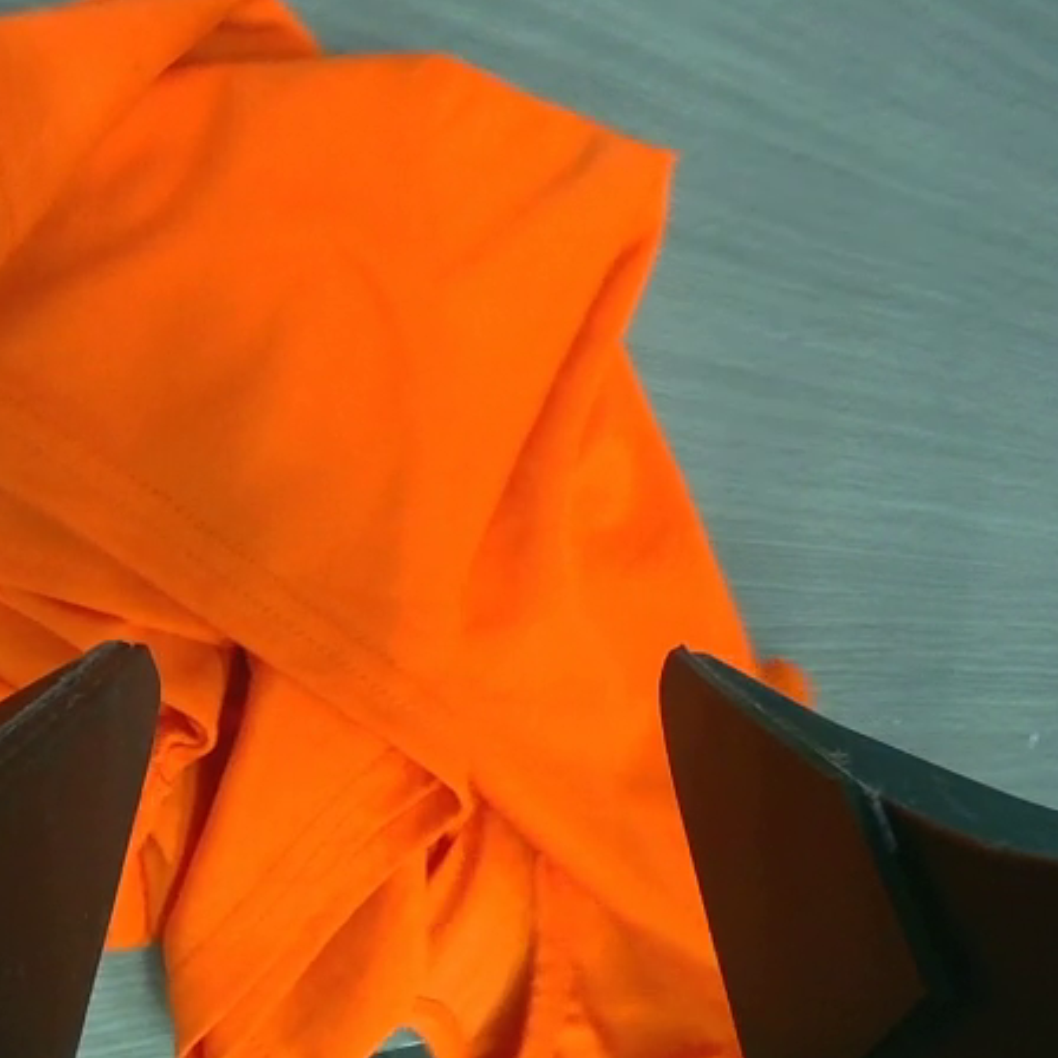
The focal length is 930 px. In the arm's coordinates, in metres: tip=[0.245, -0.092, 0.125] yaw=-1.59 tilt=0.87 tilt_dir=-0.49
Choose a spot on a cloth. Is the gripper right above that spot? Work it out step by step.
Cloth: pixel (260, 315)
Going straight down, the gripper lands at: (265, 597)
Offset right in the image: about 0.004 m
Offset up in the image: about 0.063 m
Image right, in the arm's axes = (cos(yaw), sin(yaw)) = (cos(-1.59), sin(-1.59)) = (-0.019, -1.000)
Image up, in the arm's axes = (-sin(yaw), cos(yaw)) = (1.000, -0.019)
Move = offset right * image right + offset up * image up = 0.004 * (-0.019, -1.000) + 0.063 * (1.000, -0.019) = (0.063, -0.005) m
Goal = tip + move = (0.245, -0.092) + (0.063, -0.005) = (0.308, -0.097) m
Distance to move = sqrt(0.063^2 + (-0.005)^2) = 0.063 m
Lined up (within 0.02 m)? 0.063 >= 0.02, so no
